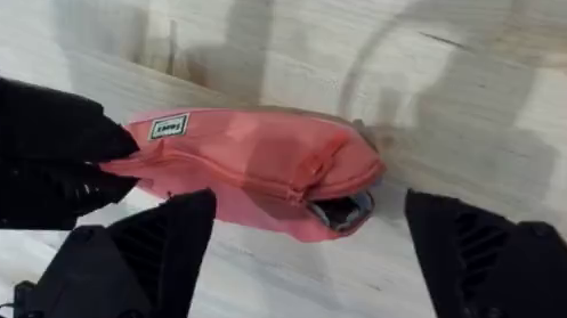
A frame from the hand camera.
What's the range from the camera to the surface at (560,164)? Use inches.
11.3

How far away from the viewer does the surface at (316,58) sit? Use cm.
32.9

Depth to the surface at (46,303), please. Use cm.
11.3

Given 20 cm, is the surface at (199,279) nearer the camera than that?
no

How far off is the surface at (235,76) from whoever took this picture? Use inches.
14.0

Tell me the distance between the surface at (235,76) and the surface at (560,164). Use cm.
25.8

